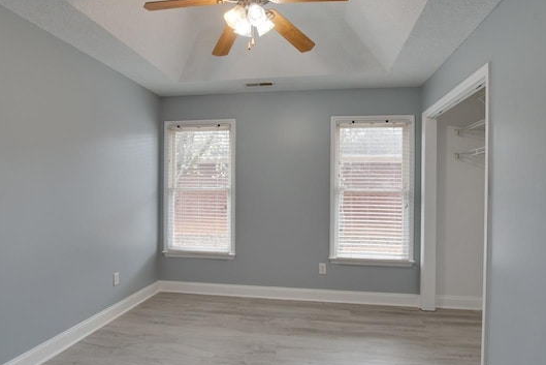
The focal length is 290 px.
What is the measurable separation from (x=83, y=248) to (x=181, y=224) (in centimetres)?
123

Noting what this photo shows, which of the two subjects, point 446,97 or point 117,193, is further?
point 117,193

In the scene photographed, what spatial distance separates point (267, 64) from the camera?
2996 mm

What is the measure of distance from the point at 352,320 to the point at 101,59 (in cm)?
344

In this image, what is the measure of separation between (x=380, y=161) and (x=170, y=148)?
2570 millimetres

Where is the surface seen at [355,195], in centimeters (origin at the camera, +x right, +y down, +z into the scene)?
(96, 16, 332)

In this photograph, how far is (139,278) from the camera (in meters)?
3.30

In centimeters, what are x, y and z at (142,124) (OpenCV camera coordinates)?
(-150, -66, 336)

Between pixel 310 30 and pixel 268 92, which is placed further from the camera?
pixel 268 92

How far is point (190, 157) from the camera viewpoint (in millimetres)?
3651

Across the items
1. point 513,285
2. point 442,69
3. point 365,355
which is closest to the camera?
point 513,285

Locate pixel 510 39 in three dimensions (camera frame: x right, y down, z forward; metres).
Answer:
(1.37, -0.82, 1.67)

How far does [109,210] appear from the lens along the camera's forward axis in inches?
112

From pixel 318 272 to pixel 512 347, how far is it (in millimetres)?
1942

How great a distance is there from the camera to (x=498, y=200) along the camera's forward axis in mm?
1767

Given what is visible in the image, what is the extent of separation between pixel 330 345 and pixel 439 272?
160 cm

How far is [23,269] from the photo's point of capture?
2029 millimetres

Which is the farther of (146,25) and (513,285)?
(146,25)

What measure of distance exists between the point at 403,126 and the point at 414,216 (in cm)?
103

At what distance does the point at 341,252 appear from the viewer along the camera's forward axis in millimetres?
3316

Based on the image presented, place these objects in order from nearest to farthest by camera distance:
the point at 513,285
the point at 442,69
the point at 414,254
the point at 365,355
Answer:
the point at 513,285 < the point at 365,355 < the point at 442,69 < the point at 414,254

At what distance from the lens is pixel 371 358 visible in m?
2.18

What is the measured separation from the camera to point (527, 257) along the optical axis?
1.49m
